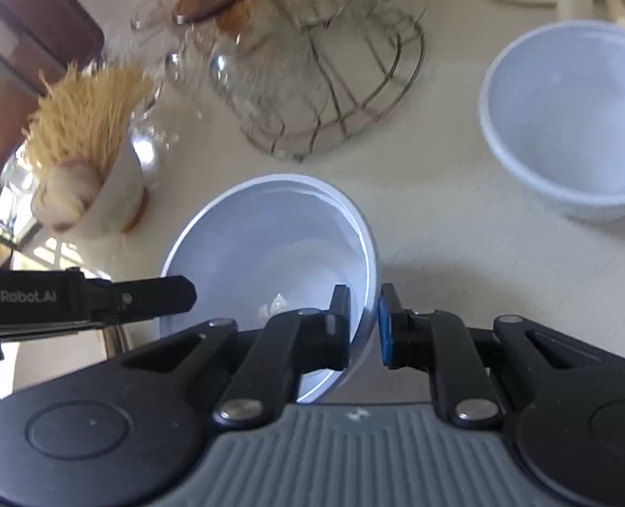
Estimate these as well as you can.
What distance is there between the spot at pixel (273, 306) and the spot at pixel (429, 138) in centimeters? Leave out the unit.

14.0

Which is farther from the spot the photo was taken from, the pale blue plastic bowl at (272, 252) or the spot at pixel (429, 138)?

spot at pixel (429, 138)

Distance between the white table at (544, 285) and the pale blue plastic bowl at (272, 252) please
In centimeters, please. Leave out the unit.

13.5

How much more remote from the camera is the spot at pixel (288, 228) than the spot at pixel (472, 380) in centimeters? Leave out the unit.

12.3

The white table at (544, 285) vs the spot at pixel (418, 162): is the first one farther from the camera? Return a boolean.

false

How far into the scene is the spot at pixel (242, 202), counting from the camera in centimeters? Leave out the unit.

18.3

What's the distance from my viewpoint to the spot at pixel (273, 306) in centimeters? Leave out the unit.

19.1

